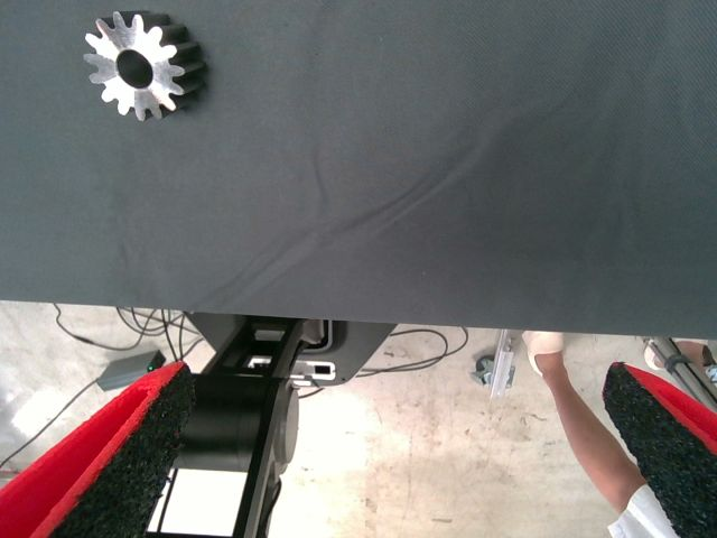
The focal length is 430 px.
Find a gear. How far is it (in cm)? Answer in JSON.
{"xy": [146, 61], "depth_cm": 18.3}
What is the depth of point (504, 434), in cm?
182.3
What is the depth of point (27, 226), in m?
0.25
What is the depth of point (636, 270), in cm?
24.9
